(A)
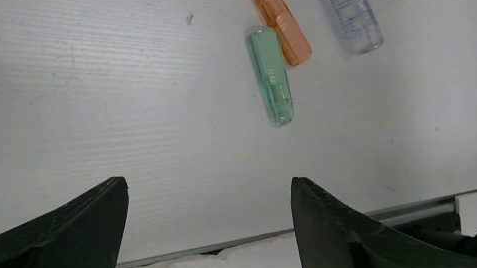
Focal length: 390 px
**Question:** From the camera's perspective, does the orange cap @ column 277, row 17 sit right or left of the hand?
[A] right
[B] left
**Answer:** A

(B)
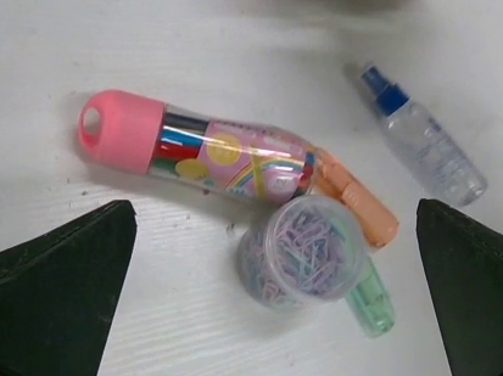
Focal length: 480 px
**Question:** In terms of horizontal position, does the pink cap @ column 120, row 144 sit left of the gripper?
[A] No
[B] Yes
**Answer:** B

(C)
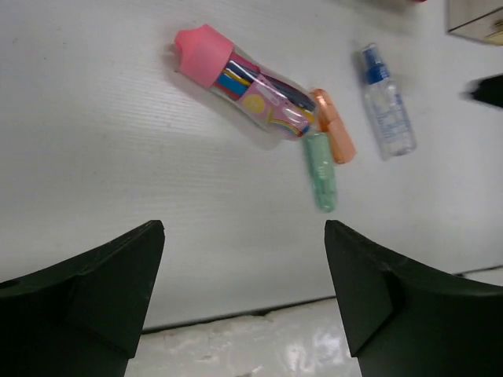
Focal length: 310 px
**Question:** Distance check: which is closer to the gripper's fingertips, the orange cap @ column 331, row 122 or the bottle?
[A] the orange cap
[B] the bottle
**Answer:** A

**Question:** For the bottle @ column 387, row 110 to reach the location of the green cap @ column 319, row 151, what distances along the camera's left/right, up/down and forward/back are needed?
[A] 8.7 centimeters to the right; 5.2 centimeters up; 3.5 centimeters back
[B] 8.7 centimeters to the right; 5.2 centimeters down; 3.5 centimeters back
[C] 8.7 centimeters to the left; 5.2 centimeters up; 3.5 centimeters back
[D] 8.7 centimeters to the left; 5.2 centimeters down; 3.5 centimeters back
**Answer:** D

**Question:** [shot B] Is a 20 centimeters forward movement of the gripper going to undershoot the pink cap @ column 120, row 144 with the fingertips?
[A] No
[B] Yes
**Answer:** A

